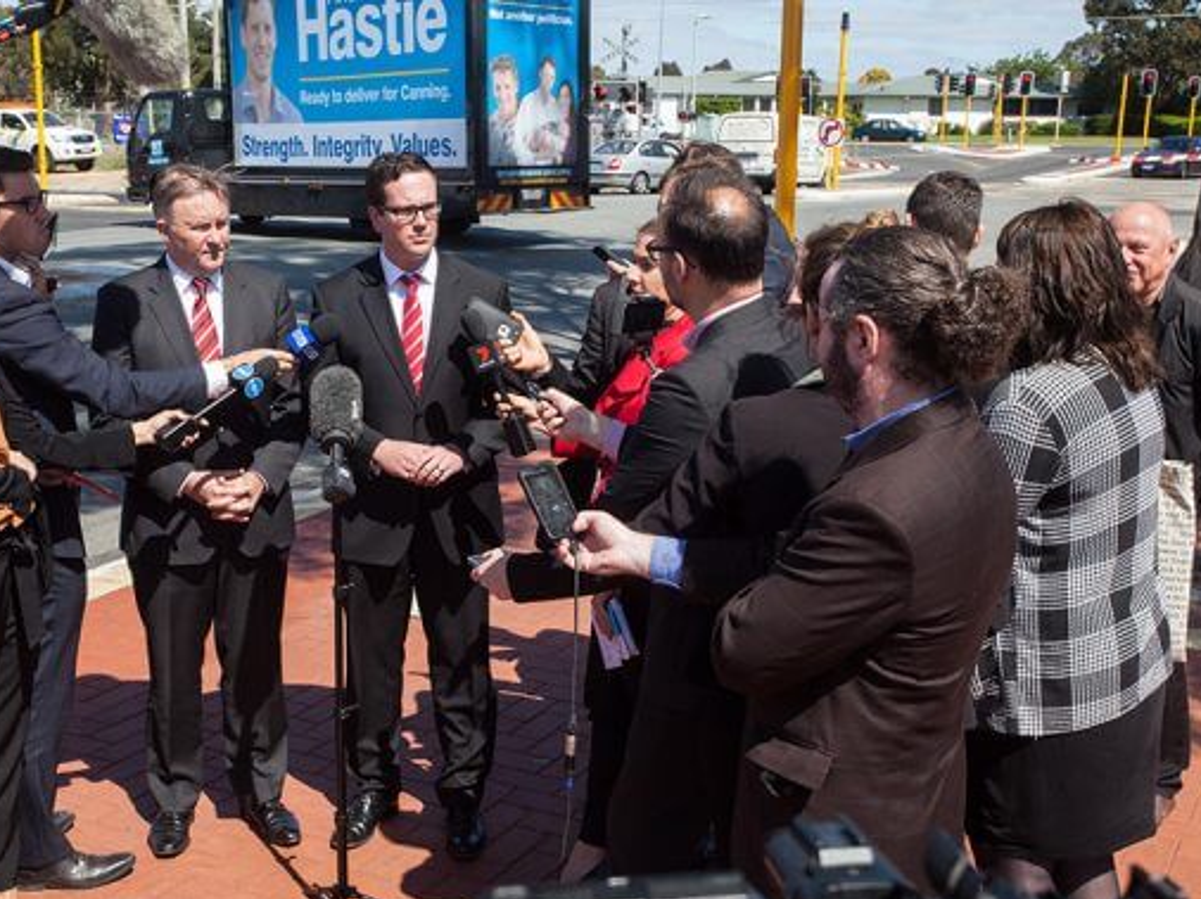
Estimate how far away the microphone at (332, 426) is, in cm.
377.5
